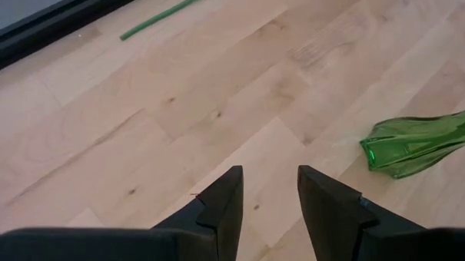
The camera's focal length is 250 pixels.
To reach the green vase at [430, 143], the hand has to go right.
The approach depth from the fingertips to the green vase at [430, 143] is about 4.2 inches.
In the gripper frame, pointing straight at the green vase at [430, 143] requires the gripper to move down.
